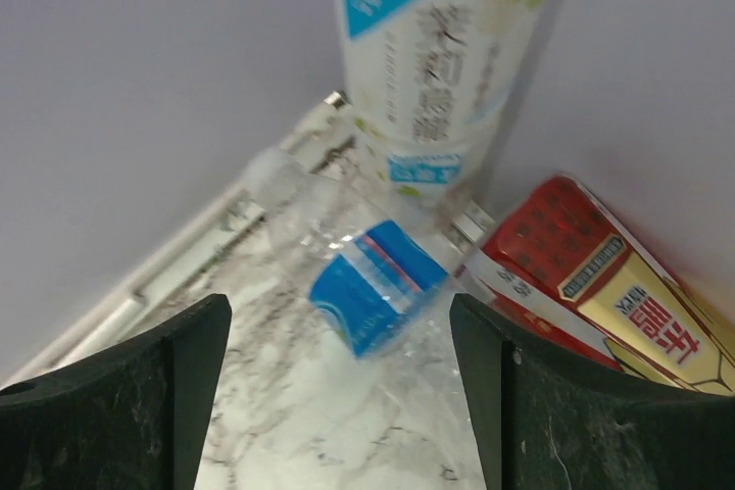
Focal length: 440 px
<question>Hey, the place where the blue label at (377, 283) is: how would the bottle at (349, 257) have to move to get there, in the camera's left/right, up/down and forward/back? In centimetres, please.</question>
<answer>right by 1.2 centimetres; down by 1.1 centimetres; back by 0.4 centimetres</answer>
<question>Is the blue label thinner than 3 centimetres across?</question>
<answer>no</answer>
